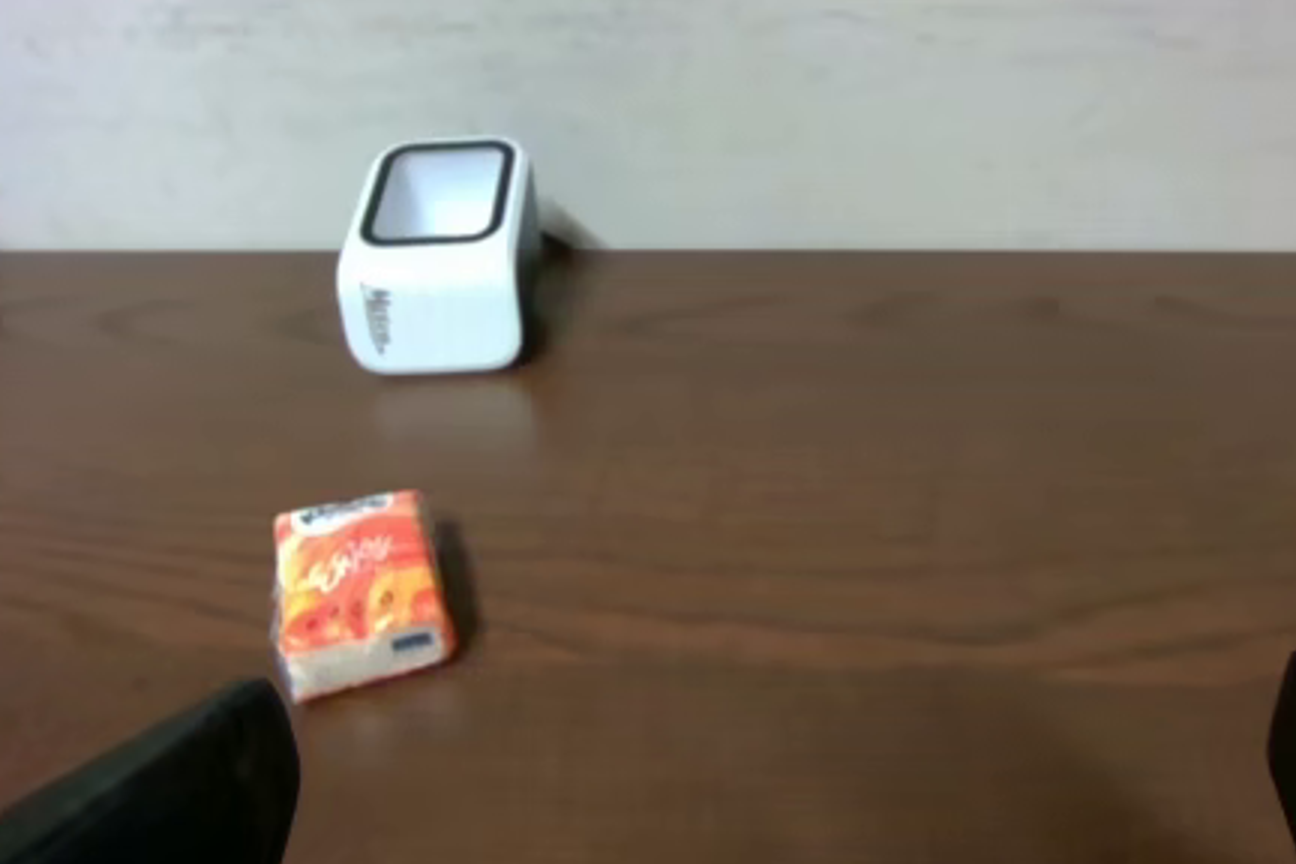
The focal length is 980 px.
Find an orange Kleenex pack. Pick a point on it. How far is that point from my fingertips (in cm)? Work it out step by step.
Where the fingertips would meet: at (759, 758), depth: about 9.5 cm
Orange Kleenex pack: at (361, 631), depth: about 30.7 cm
Ahead = object depth - fingertip depth = 30.7 - 9.5 = 21.2 cm
Right of the fingertips: about -12.7 cm
Down from the fingertips: about 3.8 cm
Straight-line distance = sqrt(ahead^2 + right^2 + down^2) = sqrt(21.2^2 + (-12.7)^2 + 3.8^2) = 25.0 cm
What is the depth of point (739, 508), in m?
0.39
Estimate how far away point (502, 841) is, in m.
0.27
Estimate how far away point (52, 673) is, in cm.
32.7
